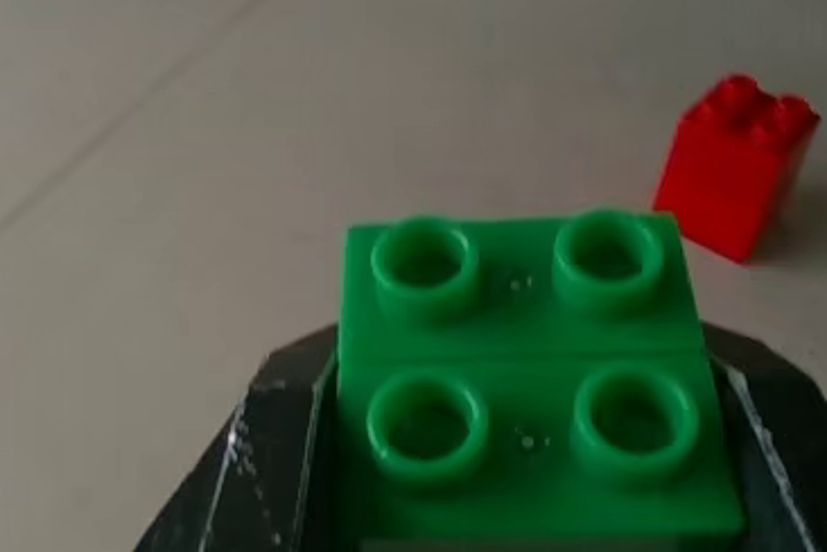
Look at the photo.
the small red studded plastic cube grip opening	3.3 cm.
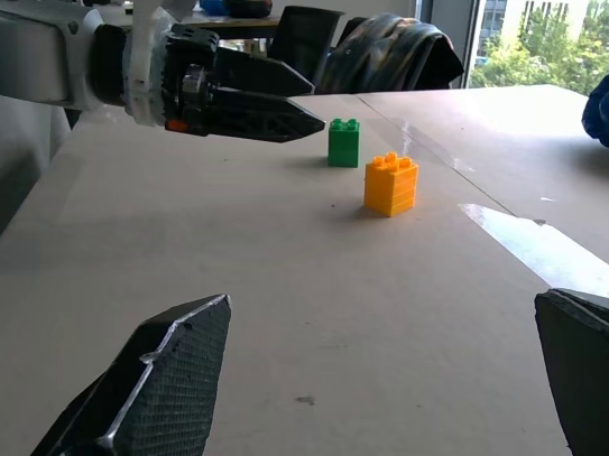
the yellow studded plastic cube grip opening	4.1 cm.
